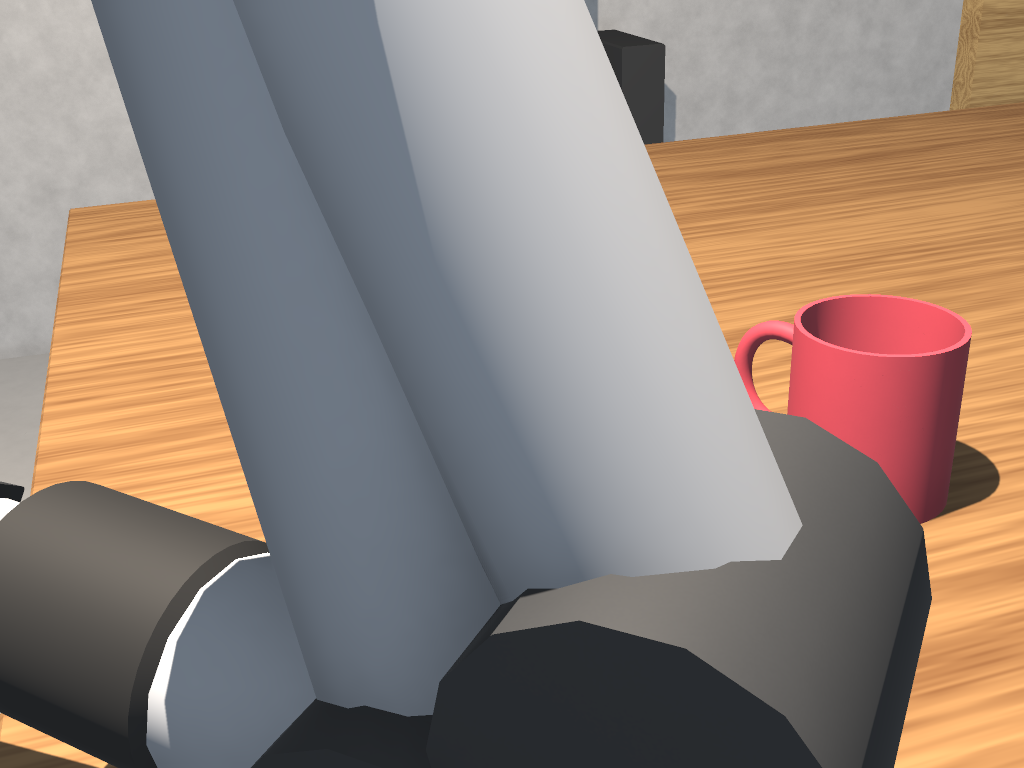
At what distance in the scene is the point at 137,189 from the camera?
8.165 feet

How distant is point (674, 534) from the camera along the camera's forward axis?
0.182 m

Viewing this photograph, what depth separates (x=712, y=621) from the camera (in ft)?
0.567

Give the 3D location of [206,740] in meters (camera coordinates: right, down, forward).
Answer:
(-0.068, 0.079, 0.247)

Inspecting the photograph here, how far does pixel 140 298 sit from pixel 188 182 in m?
0.744

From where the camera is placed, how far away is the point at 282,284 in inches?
7.36

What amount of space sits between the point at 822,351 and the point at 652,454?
0.369 meters

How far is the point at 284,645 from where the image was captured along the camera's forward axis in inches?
9.75

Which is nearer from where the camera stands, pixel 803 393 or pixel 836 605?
pixel 836 605

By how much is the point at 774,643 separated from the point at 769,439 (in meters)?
0.059

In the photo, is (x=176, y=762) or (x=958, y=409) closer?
(x=176, y=762)

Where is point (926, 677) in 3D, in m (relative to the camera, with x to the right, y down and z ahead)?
(0.166, 0.117, 0.447)

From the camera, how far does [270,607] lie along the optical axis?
0.838 ft

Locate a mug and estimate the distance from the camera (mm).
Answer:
(877, 389), 517 mm

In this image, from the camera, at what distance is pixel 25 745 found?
0.430m

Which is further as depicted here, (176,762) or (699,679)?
(176,762)

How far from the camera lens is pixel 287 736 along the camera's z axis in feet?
0.721

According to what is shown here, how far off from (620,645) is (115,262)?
2.933 feet
